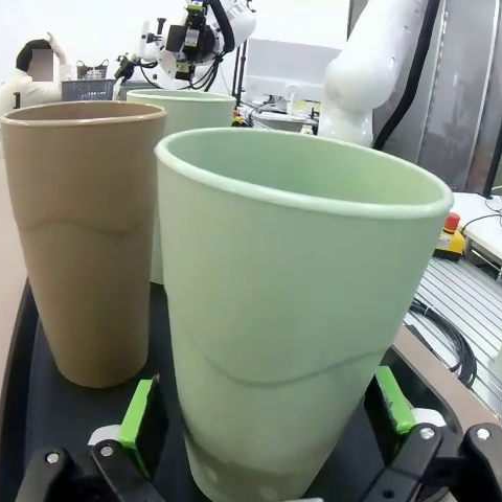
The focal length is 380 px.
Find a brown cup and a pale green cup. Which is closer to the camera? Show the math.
Brown cup: at (81, 161), depth: about 13.1 cm
Pale green cup: at (299, 237), depth: about 7.1 cm
Depths: 7.1 < 13.1
Answer: pale green cup
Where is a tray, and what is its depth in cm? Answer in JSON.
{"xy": [45, 412], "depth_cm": 17.6}
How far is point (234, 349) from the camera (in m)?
0.09
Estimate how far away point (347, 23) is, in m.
2.87
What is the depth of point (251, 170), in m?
0.14
